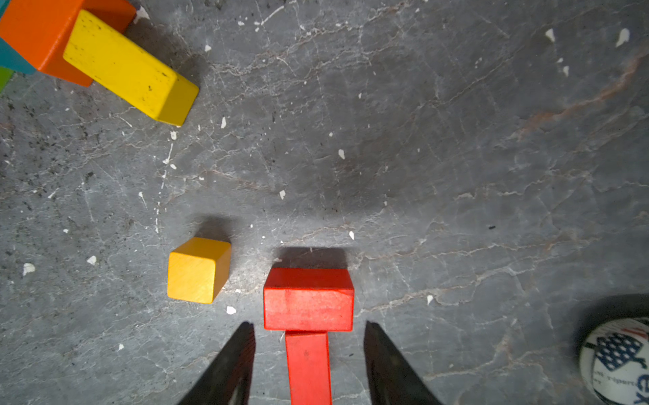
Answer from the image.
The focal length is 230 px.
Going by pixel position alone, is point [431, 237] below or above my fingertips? Point [431, 237] appears above the fingertips in the image.
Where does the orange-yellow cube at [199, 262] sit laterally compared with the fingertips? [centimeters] Approximately 7.4 cm to the left.
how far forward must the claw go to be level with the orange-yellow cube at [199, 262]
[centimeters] It's 5.0 cm.
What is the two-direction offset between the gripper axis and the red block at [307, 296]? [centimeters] Move the gripper 0.6 cm to the left and 3.0 cm down.
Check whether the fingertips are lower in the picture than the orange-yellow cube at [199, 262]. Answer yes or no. Yes.
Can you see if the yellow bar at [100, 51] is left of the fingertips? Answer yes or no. yes
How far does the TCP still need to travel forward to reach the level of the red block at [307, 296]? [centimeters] Estimated 4.5 cm.
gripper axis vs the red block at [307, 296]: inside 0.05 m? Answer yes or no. yes
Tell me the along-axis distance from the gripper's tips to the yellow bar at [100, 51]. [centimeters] It's 8.3 cm.
